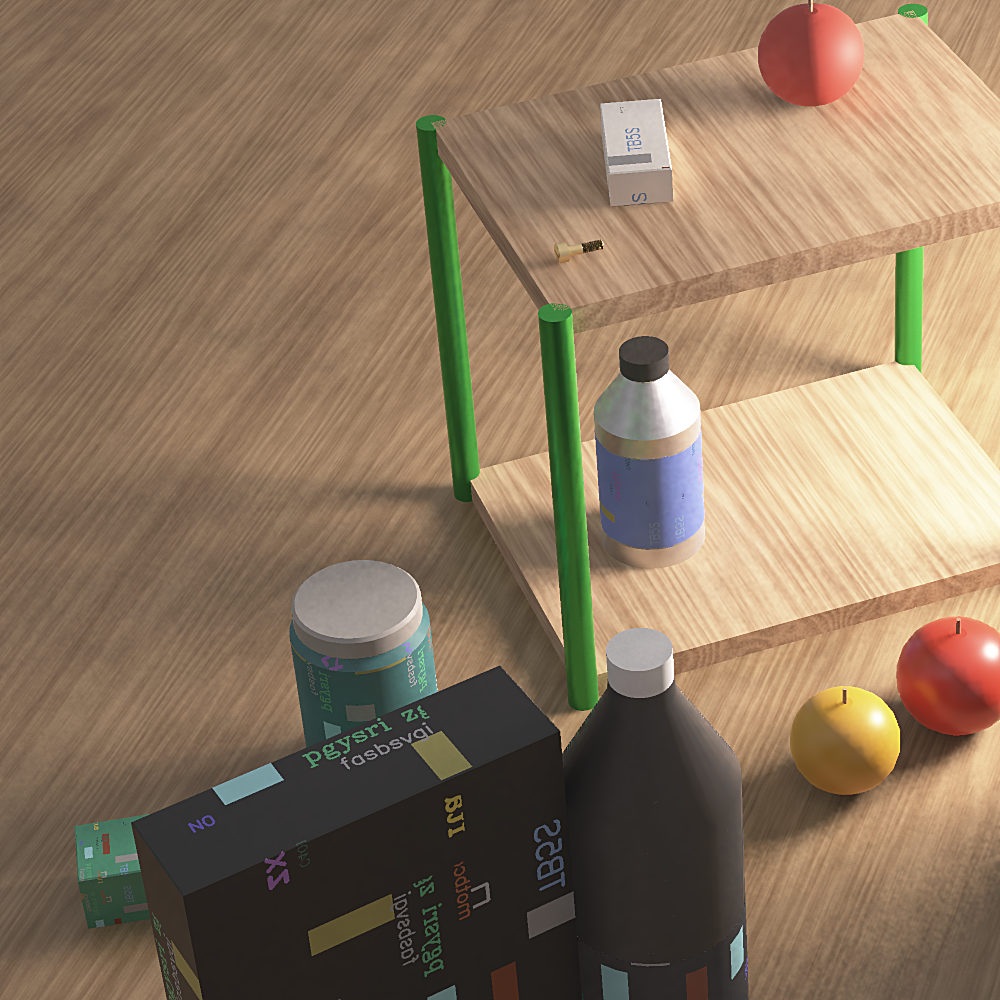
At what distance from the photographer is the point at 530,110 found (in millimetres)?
1781

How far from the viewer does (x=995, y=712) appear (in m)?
1.699

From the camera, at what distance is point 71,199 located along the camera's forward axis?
7.482 feet

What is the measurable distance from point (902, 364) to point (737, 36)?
0.506 m

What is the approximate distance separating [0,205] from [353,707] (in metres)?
0.770

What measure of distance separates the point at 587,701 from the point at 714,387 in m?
0.337

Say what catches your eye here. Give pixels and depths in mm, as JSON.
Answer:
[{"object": "bottle", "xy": [649, 460], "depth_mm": 1793}, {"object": "box", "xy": [636, 152], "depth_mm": 1690}]

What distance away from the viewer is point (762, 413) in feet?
6.448

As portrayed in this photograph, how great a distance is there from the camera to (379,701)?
1660 millimetres

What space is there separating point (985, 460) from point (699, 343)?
24.9cm

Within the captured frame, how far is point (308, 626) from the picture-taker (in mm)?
1647

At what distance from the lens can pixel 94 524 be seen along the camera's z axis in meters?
1.950

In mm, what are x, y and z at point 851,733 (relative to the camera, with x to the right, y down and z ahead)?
(196, 130, 1659)

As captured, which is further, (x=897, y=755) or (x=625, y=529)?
(x=625, y=529)

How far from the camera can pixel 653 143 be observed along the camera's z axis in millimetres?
1696

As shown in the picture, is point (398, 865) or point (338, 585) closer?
point (398, 865)

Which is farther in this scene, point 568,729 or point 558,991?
point 568,729

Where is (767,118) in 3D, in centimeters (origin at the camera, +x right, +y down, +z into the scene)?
(15.8, -22.5, 175.4)
